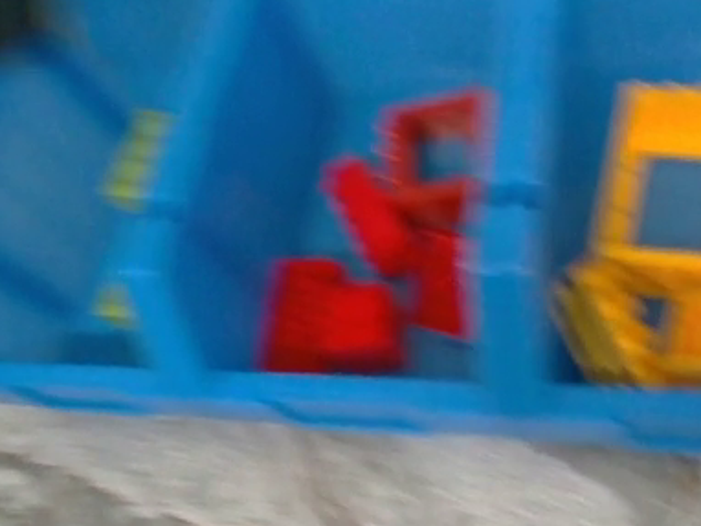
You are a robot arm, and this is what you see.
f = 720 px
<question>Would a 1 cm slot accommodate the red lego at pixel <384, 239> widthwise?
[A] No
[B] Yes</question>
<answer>A</answer>
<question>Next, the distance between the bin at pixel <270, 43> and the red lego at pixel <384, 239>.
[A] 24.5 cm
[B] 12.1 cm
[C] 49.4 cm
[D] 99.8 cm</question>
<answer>B</answer>
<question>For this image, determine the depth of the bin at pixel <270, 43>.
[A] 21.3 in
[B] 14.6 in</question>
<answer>B</answer>
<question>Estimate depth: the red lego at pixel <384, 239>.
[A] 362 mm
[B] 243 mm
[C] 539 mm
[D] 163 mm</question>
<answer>A</answer>
